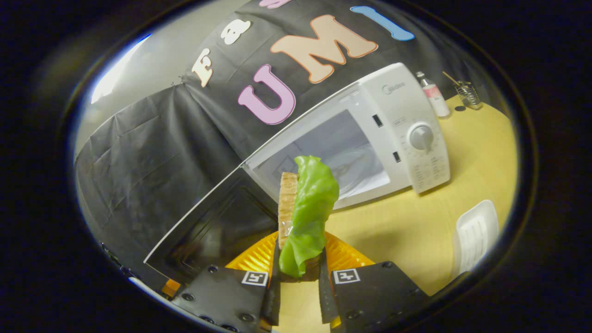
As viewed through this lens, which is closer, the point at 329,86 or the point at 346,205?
the point at 346,205

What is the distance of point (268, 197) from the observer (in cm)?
38.9

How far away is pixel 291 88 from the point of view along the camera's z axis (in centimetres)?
53.4

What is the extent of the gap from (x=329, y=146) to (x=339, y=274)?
0.525 m

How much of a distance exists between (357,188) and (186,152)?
922mm

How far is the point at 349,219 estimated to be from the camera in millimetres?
304

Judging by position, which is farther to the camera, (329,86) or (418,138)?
(329,86)

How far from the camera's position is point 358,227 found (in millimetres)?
267

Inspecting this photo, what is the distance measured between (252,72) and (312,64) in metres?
0.299

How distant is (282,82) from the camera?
0.526 meters

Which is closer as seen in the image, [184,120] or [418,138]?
[418,138]

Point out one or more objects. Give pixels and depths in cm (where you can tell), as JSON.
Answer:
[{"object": "food", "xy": [305, 212], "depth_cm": 9.8}, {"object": "microwave", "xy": [369, 138]}]

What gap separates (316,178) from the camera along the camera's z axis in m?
0.110

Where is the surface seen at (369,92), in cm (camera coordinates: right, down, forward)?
(9.9, -11.8, 15.6)

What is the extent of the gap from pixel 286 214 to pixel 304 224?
0.023m

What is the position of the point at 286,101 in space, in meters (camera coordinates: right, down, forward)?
(-0.043, -0.338, 0.579)

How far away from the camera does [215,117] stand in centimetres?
80.0

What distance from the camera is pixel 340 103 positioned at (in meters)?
0.193
